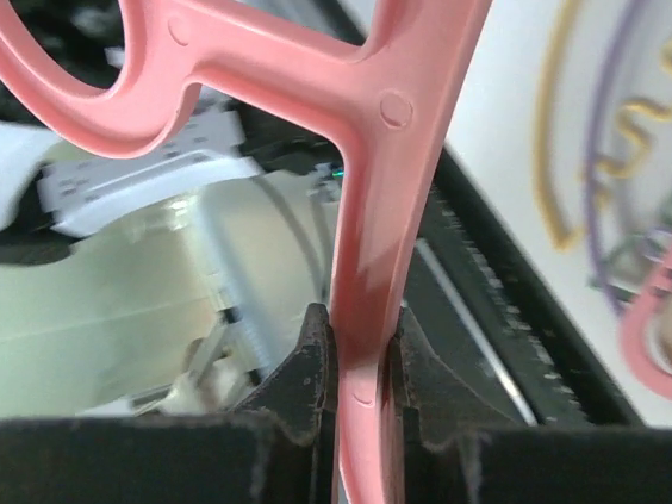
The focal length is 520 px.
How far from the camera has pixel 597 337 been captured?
392 millimetres

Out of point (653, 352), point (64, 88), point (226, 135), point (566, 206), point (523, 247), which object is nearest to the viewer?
point (64, 88)

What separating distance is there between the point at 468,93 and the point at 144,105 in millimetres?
393

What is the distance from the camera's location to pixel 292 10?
0.662 meters

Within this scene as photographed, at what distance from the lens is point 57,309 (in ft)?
5.196

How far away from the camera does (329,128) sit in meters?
0.099

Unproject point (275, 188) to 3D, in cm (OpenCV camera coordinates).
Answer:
(-8.5, -9.1, 74.9)

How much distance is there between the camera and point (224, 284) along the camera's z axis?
94.9cm

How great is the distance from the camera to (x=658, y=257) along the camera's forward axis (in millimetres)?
344

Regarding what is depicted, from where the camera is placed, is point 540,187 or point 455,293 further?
point 455,293

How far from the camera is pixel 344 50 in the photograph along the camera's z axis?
3.62 inches

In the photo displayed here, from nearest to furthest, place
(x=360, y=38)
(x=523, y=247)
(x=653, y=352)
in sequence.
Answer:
(x=653, y=352), (x=523, y=247), (x=360, y=38)

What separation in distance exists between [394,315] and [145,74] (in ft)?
0.248

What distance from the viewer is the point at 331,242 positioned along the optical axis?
2.157 ft

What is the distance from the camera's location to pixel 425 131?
9.2 centimetres

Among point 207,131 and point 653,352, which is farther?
point 207,131

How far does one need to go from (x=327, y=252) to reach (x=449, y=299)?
0.681 ft

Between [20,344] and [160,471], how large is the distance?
72.36 inches

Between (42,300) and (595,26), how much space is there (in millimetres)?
1590

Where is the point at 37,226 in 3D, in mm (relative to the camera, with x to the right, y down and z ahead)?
(-271, -23, 488)

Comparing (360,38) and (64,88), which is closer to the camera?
(64,88)

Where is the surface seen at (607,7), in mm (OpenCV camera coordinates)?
(194, -175, 351)

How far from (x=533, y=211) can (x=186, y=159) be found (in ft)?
1.035
